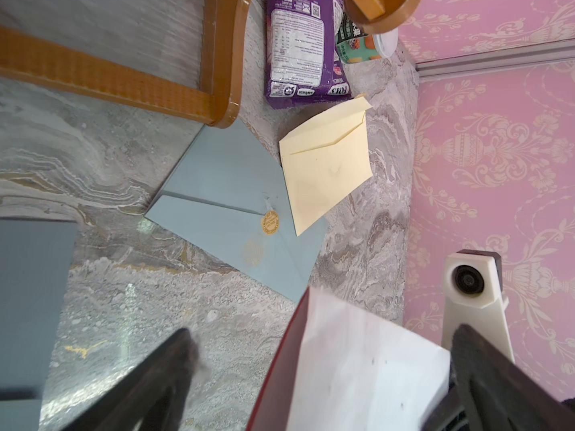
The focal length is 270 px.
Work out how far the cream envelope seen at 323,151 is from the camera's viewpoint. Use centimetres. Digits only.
37
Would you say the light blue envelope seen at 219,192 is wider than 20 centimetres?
Nope
